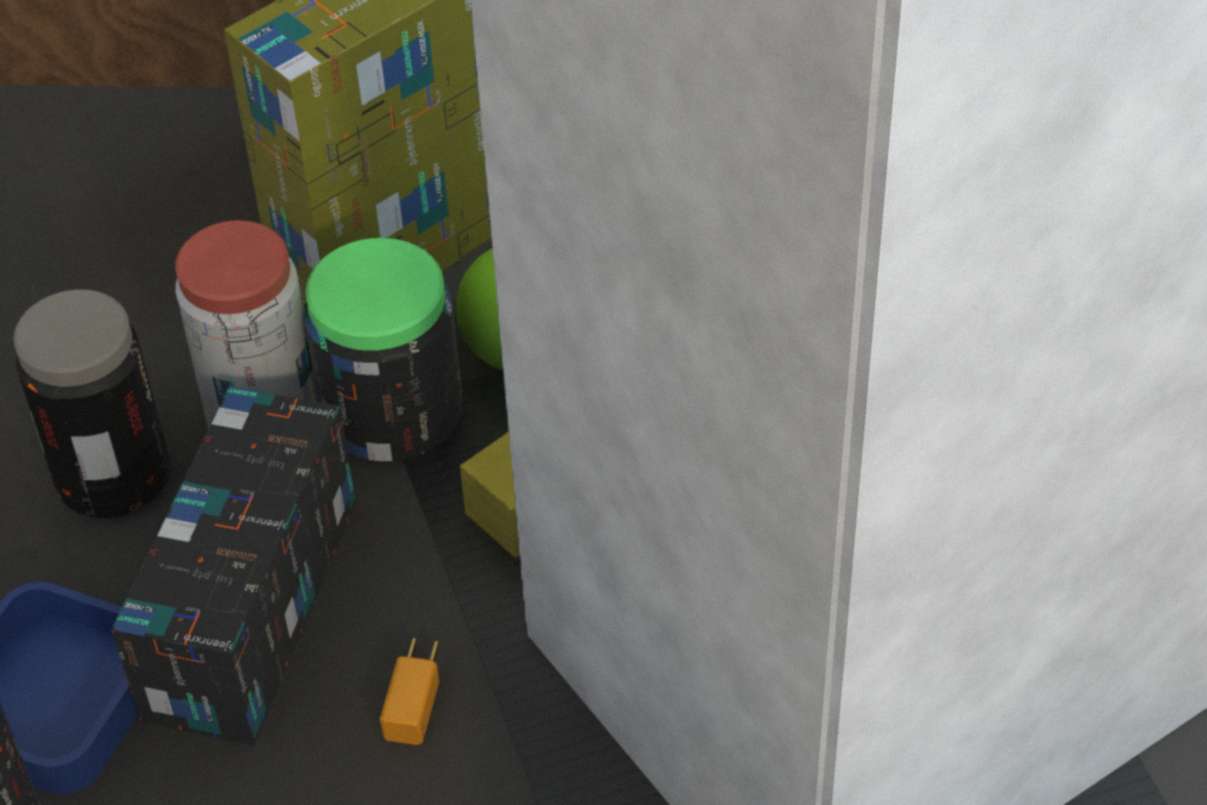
From the viewpoint of this photo, the spot at pixel (634, 507) is 3.6 ft away.
The box at (363, 124) has a depth from the camera of 4.5 ft.
In the comparison between the spot at pixel (666, 527) and the spot at pixel (325, 269), the closer to the camera is the spot at pixel (666, 527).
distance from the charger at (410, 698) to the box at (363, 124) is roughly 1.1 ft
The z-distance from the camera to the jar at (243, 314) is 4.3 ft.
The camera is separated from the charger at (410, 698) by 4.2 ft.
The jar at (243, 314) and the spot at pixel (325, 269) sit about 0.2 ft from each other.
Relative to the camera, the spot at pixel (220, 549) sits at a depth of 4.1 ft.
